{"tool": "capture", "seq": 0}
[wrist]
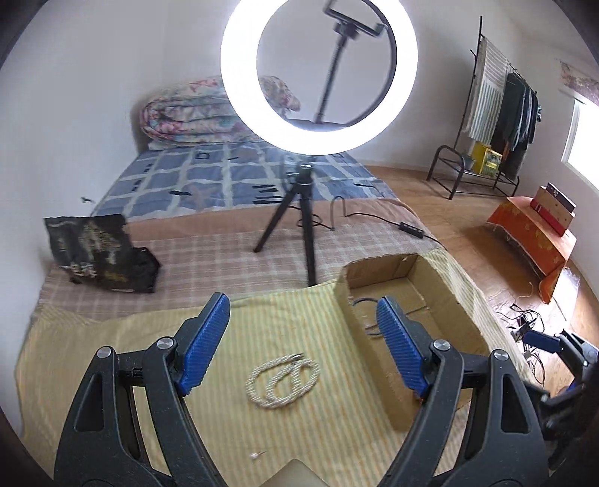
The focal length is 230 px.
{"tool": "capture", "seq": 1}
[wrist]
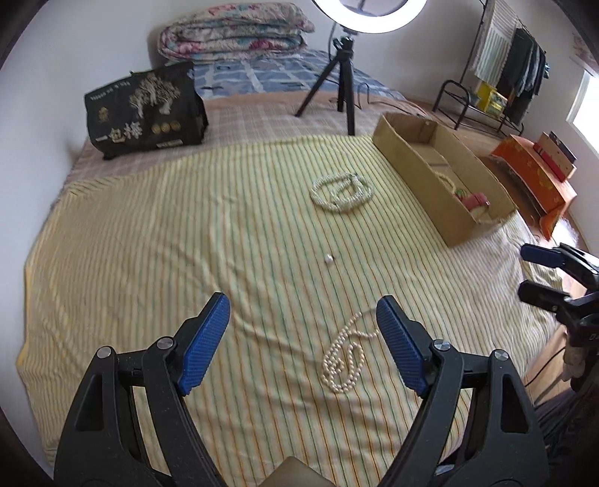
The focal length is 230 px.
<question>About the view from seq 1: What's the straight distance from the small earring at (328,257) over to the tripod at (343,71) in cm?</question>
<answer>35.8</answer>
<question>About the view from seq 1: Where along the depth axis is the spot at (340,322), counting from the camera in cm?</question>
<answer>20.3</answer>
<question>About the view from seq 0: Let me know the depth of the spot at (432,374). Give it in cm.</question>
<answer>5.8</answer>
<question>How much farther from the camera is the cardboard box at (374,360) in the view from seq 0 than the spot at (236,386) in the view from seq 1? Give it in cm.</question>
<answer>7.8</answer>
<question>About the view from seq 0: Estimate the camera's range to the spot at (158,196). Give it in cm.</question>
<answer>57.0</answer>
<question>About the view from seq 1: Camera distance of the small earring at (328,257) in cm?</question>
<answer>23.6</answer>
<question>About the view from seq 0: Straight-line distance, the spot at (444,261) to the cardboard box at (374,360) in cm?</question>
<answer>33.4</answer>
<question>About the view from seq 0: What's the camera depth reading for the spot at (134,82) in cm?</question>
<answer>65.0</answer>
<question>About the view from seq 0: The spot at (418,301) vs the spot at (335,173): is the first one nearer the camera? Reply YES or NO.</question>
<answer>YES</answer>
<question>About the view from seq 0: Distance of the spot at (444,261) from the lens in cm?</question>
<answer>45.3</answer>
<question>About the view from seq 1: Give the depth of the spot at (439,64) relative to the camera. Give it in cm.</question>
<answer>138.8</answer>
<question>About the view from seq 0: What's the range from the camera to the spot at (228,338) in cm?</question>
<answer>28.7</answer>
